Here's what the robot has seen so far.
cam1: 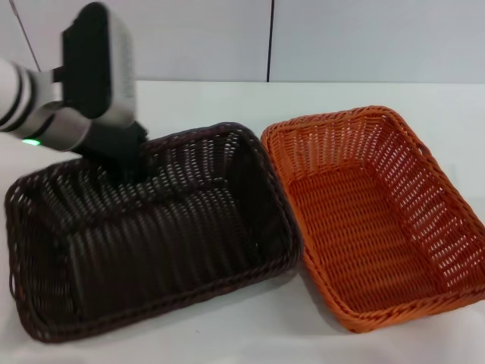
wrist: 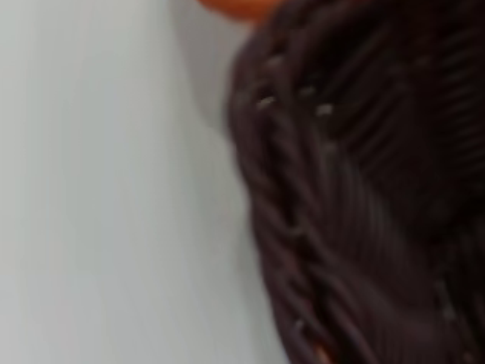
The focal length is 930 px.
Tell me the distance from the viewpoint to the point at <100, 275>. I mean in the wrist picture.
0.408 m
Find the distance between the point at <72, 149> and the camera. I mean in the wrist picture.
0.441 m
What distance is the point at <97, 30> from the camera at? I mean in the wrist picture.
0.465 m
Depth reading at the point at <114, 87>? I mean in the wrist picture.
0.447 m
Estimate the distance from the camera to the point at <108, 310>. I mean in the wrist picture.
0.400 m
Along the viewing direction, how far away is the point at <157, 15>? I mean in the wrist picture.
0.454 m
